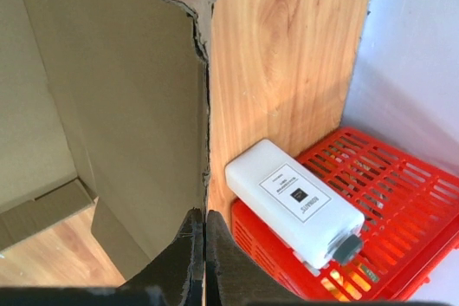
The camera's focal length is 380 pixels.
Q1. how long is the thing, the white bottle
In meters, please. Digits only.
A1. 0.178

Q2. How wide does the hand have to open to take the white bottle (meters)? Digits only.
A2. 0.080

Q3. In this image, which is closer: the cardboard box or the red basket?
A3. cardboard box

